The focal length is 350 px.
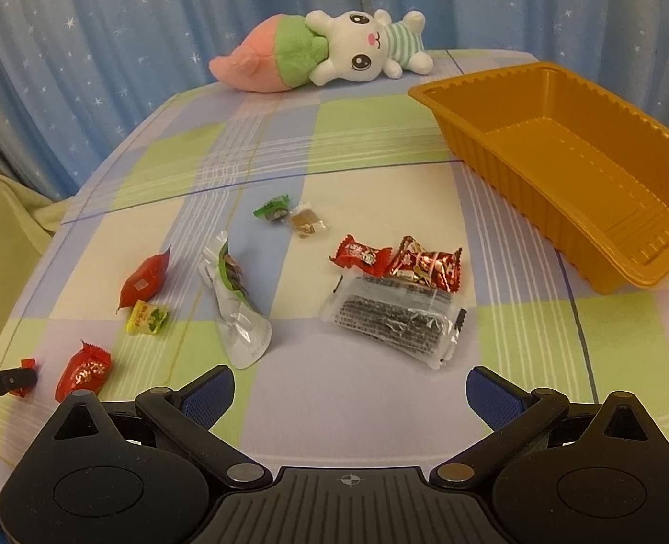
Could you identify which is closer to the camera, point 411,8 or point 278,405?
point 278,405

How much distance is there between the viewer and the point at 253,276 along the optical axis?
288 mm

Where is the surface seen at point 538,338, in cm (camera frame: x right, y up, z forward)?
(13.1, -4.2, 20.1)

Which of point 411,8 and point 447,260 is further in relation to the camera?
point 411,8

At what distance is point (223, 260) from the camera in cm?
26.8

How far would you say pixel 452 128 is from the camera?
0.938ft

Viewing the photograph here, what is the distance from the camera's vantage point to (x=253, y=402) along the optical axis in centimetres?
21.6

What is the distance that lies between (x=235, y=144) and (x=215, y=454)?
44.9cm

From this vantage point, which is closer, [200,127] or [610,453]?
[610,453]

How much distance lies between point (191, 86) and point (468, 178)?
0.743 m

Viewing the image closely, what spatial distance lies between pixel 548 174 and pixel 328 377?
0.892ft

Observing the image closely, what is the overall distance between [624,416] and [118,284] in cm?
39.5

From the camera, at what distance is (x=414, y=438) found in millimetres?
182

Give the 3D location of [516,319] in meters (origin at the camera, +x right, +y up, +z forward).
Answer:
(0.120, -0.031, 0.214)

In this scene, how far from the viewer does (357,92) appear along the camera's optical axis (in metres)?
0.480

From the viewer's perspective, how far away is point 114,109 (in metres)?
0.792

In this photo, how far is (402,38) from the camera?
464mm

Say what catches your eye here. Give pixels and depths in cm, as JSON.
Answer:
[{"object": "plush rabbit", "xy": [331, 52], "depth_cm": 47.1}, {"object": "orange tray", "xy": [590, 258], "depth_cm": 18.8}]
